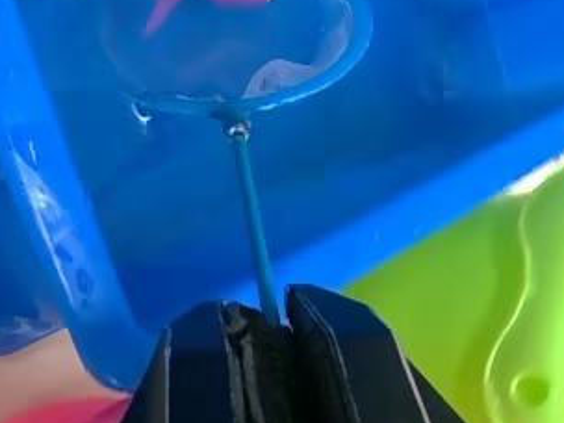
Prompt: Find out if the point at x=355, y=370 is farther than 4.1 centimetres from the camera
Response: yes

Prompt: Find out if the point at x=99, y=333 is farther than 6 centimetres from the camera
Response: yes

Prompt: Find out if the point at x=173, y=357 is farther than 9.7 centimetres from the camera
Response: no

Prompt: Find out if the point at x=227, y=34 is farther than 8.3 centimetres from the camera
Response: yes

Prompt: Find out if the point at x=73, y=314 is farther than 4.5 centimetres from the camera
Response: yes

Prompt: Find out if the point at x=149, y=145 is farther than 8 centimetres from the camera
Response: yes

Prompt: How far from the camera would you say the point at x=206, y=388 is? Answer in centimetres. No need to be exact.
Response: 7 centimetres

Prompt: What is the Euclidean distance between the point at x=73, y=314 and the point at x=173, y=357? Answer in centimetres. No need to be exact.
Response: 5 centimetres

